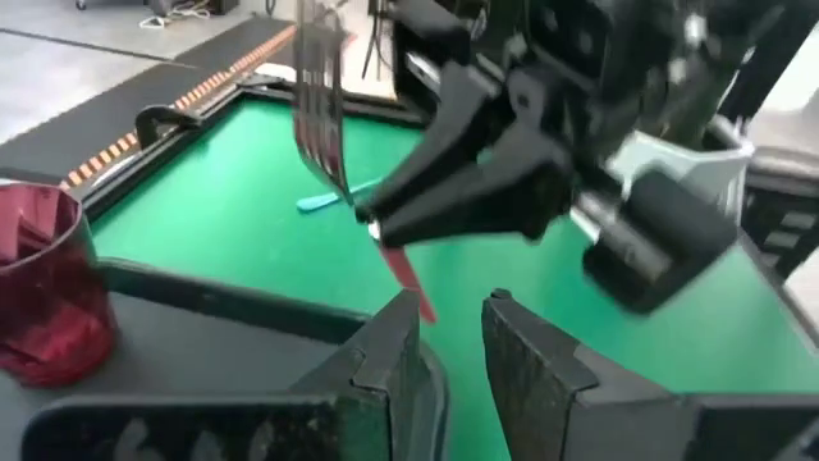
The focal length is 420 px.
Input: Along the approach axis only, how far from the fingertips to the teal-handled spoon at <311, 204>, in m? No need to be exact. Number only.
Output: 0.37
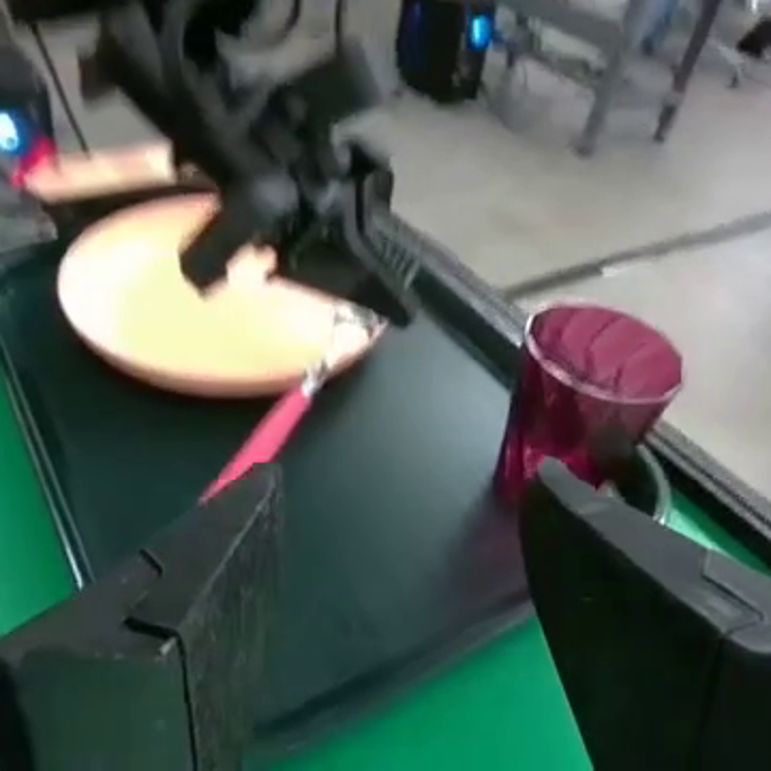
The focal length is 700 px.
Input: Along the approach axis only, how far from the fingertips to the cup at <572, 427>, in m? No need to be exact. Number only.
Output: 0.25
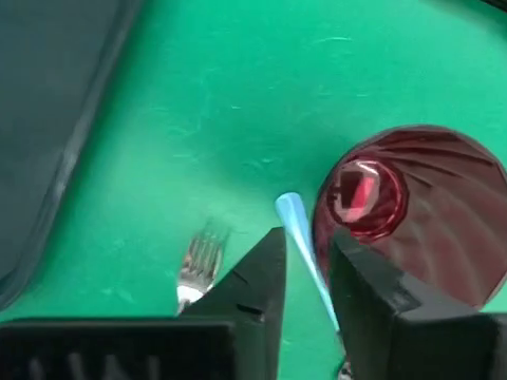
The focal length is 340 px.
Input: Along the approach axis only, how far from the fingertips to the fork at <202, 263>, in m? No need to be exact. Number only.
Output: 0.13
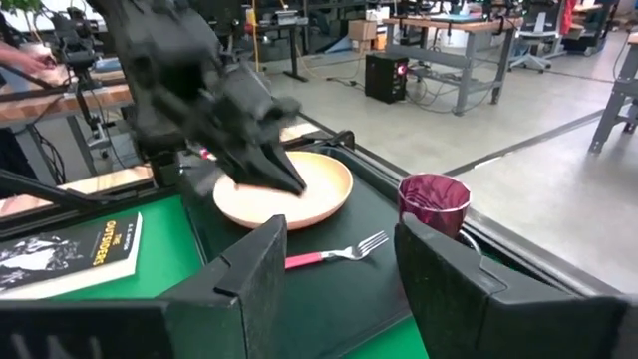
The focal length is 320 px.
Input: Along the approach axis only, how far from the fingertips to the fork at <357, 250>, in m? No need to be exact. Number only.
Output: 0.31
